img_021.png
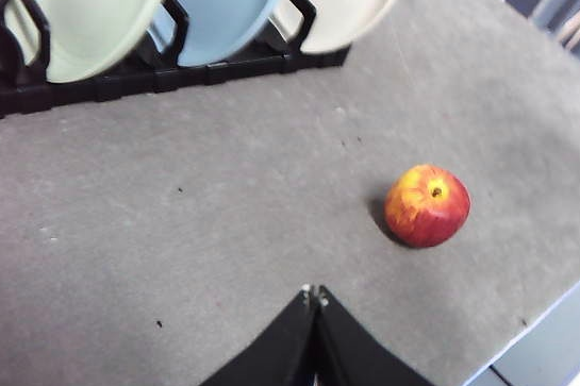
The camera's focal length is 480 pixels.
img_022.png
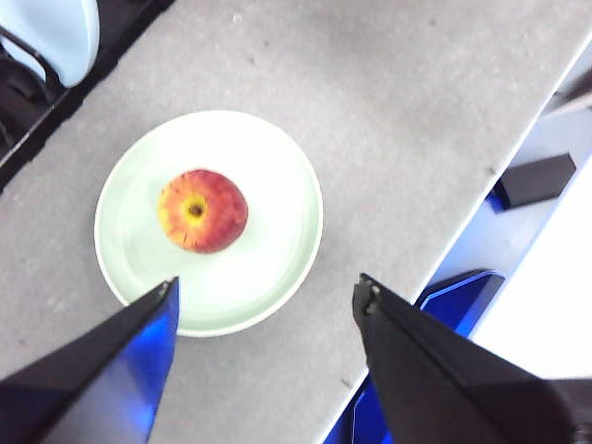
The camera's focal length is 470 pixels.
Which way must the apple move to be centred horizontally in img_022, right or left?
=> right
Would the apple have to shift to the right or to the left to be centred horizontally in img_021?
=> left
